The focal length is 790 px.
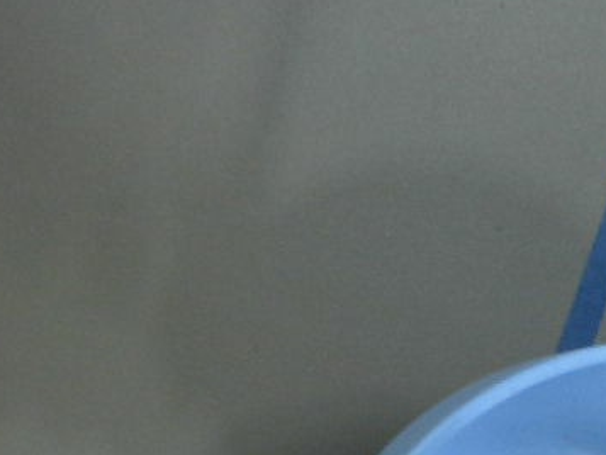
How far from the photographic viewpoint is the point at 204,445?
0.666 feet

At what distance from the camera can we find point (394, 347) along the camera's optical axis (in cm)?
21.3

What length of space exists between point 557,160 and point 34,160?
0.138m

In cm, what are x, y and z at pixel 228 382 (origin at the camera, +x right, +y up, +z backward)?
(-2.0, -4.1, -20.4)

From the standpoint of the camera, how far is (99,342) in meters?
0.197

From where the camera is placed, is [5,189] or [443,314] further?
[443,314]

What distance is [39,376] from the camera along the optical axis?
194mm

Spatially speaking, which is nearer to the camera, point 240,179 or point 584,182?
point 240,179

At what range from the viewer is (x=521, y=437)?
197mm

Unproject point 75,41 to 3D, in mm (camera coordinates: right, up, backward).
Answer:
(-56, 46, -193)

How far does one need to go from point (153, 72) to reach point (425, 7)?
0.073m

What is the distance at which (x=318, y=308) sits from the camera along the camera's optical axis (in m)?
0.208

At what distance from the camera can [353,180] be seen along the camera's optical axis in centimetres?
20.9

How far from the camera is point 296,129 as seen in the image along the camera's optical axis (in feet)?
0.674

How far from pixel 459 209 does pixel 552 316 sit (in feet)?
0.134

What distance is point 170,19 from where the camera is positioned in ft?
0.649

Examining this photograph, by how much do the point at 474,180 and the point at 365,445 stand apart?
0.077 meters

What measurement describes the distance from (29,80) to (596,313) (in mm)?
164

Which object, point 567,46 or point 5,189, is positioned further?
point 567,46

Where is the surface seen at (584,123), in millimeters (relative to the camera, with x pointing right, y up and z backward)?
(76, 28, -222)

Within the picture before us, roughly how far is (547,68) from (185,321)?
0.118 m
